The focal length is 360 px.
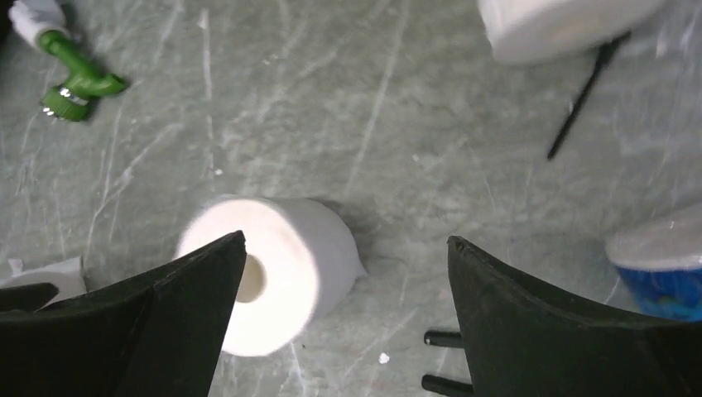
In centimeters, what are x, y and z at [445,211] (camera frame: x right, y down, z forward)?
(7.6, 1.3, 31.1)

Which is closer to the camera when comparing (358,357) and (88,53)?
(358,357)

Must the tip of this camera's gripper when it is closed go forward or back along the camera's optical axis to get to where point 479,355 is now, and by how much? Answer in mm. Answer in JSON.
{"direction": "back", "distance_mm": 42}

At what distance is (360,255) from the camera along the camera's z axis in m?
0.33

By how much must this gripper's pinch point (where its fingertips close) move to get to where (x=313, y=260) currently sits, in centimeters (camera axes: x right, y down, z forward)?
(-2.3, 2.3, 8.5)

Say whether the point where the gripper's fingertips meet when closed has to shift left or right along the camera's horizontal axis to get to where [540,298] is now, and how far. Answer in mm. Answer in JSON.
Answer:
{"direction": "right", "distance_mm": 48}

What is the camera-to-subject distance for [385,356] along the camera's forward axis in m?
0.32

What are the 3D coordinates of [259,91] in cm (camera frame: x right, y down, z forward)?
(-9.9, -10.6, 36.2)

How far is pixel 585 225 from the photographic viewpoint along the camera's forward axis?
282mm

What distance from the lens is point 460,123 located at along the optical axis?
1.014 feet

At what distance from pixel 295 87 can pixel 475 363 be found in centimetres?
30.3

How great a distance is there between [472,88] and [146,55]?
0.36 m

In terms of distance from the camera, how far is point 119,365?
0.07m

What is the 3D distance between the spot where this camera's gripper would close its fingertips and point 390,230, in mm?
178

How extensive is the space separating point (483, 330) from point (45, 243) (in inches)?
21.12

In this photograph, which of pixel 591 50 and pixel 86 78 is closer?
pixel 591 50

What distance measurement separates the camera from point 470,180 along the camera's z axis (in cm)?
30.6

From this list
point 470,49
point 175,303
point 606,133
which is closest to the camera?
point 175,303

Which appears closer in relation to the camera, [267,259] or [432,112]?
[267,259]

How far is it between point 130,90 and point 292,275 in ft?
1.06

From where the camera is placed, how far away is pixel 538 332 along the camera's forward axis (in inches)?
2.84

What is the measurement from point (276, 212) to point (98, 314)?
0.570ft

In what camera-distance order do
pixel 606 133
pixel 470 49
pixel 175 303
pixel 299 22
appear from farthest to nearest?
pixel 299 22 > pixel 470 49 > pixel 606 133 > pixel 175 303

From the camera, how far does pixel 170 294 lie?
0.302 feet

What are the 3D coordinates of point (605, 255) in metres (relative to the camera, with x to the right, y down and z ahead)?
(0.194, 0.046, 0.278)

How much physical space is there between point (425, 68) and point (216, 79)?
0.711 feet

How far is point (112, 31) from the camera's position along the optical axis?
1.359 feet
